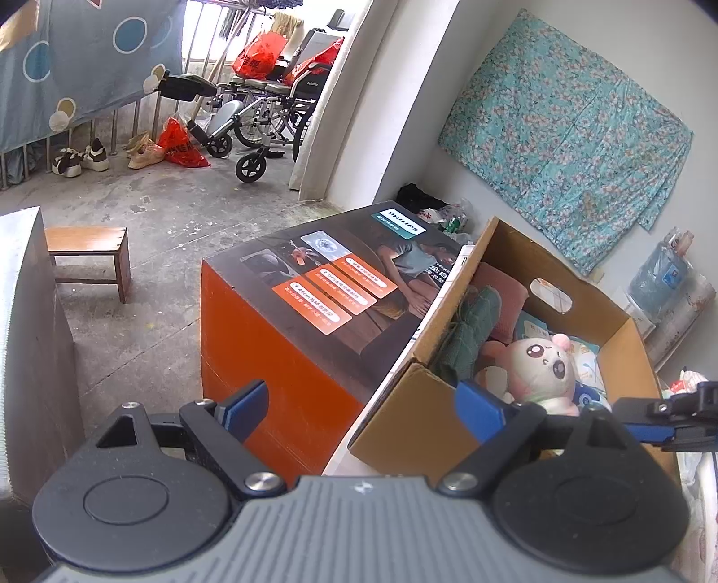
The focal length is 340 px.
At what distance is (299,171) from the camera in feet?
5.156

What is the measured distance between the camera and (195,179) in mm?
1464

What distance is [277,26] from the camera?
1.701 m

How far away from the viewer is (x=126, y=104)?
1264 mm

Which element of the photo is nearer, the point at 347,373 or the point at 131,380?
the point at 347,373

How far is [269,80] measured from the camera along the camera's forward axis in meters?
1.529

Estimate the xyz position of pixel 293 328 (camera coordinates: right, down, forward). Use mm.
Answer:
(-80, 27, 389)

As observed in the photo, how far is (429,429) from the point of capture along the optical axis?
0.193 meters

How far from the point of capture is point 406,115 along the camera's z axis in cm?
133.5

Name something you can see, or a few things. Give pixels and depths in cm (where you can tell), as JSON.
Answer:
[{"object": "doll", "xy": [539, 371], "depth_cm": 29.5}, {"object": "wheelchair", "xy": [269, 112], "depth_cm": 142.2}, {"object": "floral cloth", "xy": [566, 103], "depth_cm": 134.5}, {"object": "box", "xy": [448, 340]}, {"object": "wooden stool", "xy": [89, 251], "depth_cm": 67.9}]

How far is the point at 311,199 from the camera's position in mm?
1653

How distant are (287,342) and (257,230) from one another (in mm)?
1042

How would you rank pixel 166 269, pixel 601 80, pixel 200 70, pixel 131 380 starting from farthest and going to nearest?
1. pixel 200 70
2. pixel 601 80
3. pixel 166 269
4. pixel 131 380

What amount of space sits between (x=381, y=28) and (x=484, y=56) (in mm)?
700

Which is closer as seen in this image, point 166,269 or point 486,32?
point 166,269

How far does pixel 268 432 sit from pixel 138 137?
1.836m

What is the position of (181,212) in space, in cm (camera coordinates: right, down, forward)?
(-74.7, -38.7, 121.6)

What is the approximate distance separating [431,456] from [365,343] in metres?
0.219
